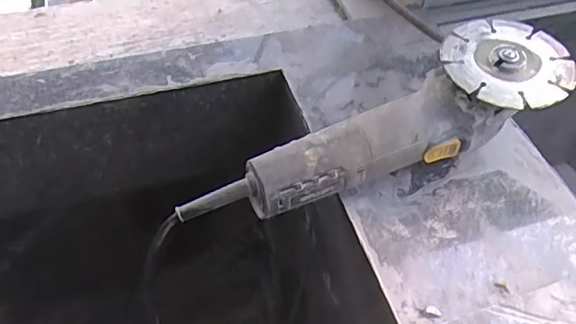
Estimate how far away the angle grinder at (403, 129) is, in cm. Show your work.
Edge pixels: (181, 220), (531, 25)
Real span ≈ 34.5 cm
Span in the image = √((531 - 181)² + (220 - 25)²) = 401 px
Focal length ≈ 510 px
Distance from the camera = focal length × real span / span in the image = 510 × 34.5 / 401 = 43.9 cm
